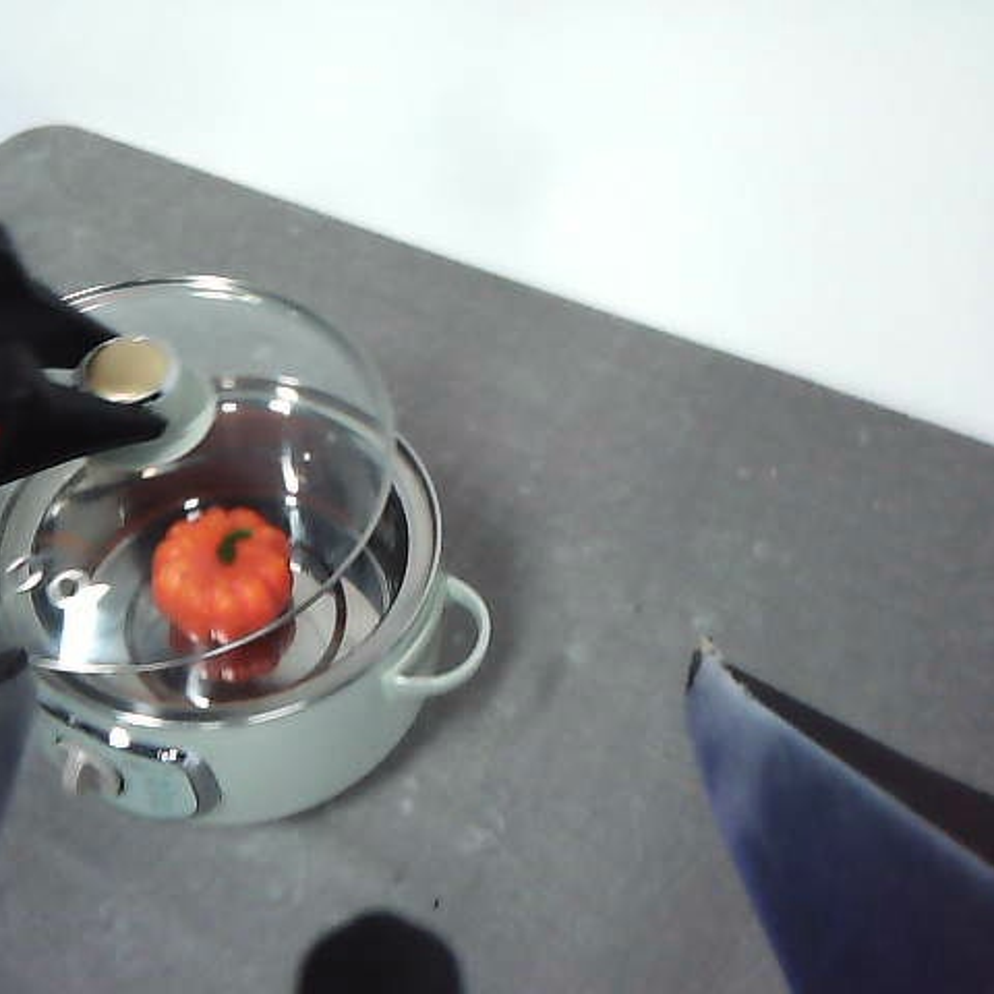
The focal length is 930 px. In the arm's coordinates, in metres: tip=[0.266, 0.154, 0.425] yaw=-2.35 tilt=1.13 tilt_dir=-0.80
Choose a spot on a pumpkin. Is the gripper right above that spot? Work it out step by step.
Pumpkin: at (220, 574)
Spot straight below the gripper: below the picture
Offset right in the picture ≈ -0.063 m
Offset up in the picture ≈ 0.249 m
Picture right, in the arm's axes = (cos(yaw), sin(yaw)) = (cos(-2.35), sin(-2.35)) = (-0.703, -0.711)
Picture up, in the arm's axes = (-sin(yaw), cos(yaw)) = (0.711, -0.703)
Move = offset right · picture right + offset up · picture up = -0.063 · (-0.703, -0.711) + 0.249 · (0.711, -0.703) = (0.221, -0.130) m
Target = tip + move = (0.266, 0.154) + (0.221, -0.130) = (0.487, 0.024) m
Distance to move = √(0.221² + (-0.130)²) = 0.256 m
Lined up (within 0.02 m)? 0.256 ≥ 0.02, so no
